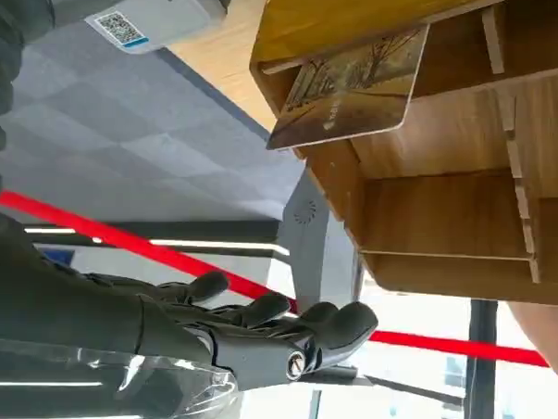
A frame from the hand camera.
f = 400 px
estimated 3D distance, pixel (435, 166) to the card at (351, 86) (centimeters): 12.3
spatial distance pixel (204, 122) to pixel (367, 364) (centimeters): 250.3
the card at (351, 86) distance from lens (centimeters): 14.4
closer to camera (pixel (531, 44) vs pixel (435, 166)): pixel (531, 44)
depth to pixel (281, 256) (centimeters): 330.1
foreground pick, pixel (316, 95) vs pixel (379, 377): pixel (316, 95)
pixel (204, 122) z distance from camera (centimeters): 203.4
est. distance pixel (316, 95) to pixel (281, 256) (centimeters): 317.7
